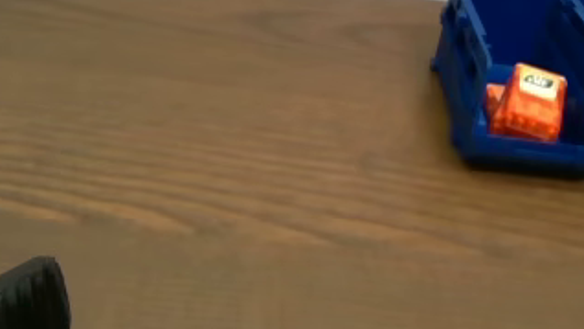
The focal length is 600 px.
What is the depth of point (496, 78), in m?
0.495
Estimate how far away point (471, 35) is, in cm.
40.3
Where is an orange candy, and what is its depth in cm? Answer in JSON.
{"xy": [527, 116], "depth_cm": 38.5}
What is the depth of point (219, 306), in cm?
28.1
